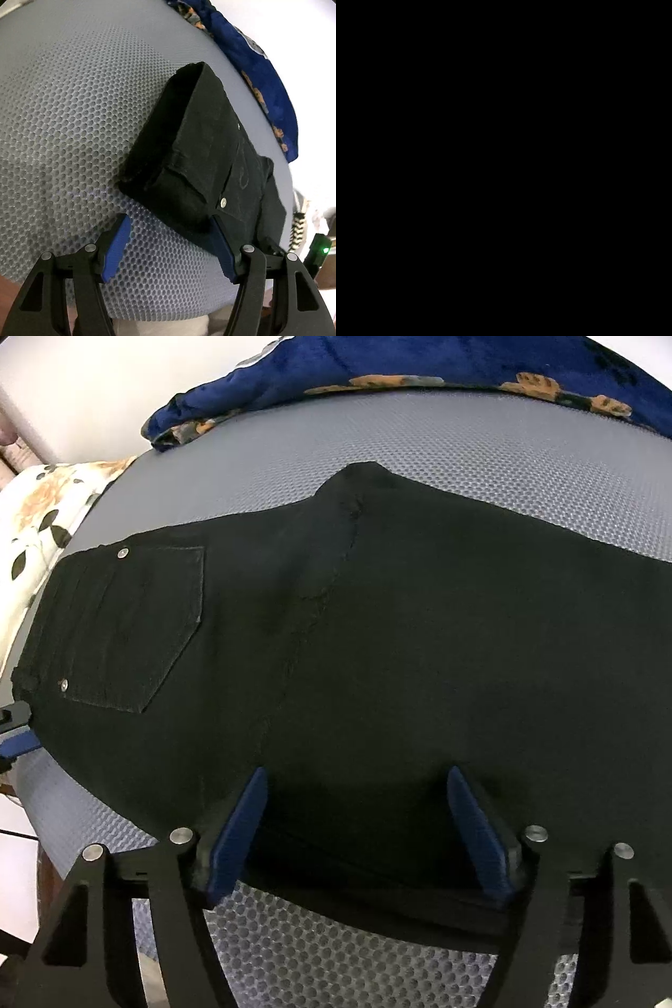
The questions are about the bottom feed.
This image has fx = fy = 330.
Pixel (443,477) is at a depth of 19.4 cm.
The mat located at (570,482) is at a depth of 16.6 cm.
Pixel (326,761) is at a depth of 13.0 cm.
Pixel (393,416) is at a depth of 25.3 cm.
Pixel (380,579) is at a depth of 16.2 cm.
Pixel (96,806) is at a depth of 16.3 cm.
